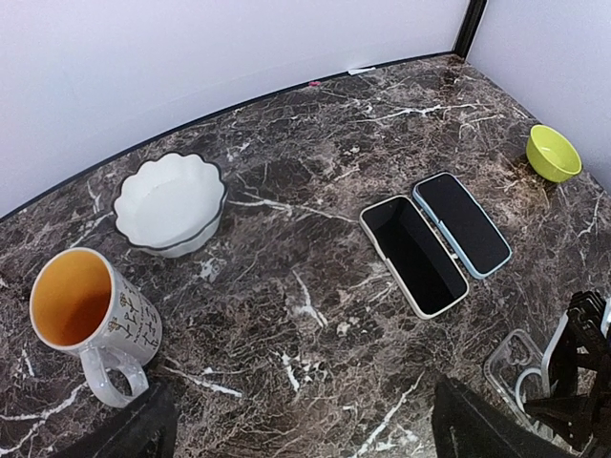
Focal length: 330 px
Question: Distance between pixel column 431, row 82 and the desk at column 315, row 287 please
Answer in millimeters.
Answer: Around 490 mm.

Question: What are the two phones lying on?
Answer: The two phones are lying on a dark marble-patterned tabletop.

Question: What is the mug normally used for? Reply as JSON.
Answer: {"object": "mug", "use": "drinking beverages"}

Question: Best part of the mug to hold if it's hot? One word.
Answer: Handle

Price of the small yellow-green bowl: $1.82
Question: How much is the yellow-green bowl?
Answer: It costs $1.82.

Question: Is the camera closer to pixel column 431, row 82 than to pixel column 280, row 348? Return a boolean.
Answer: false

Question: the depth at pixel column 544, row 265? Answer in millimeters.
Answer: 367 mm from the camera.

